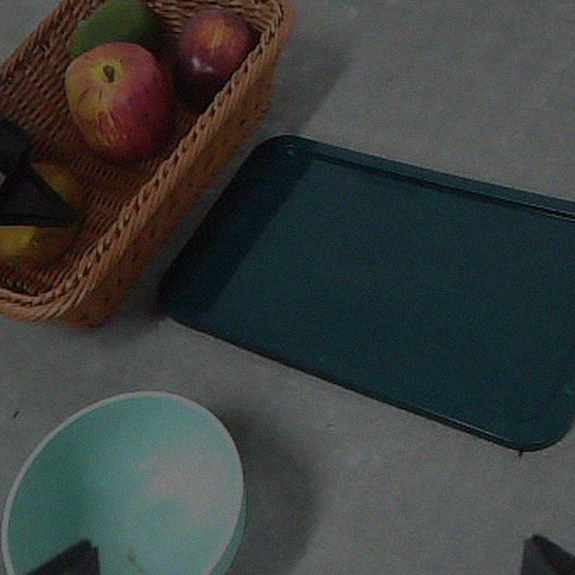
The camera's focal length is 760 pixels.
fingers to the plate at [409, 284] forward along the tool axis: 342 millimeters
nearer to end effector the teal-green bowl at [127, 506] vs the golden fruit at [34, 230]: The teal-green bowl
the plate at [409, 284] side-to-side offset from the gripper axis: Right: 59 millimeters
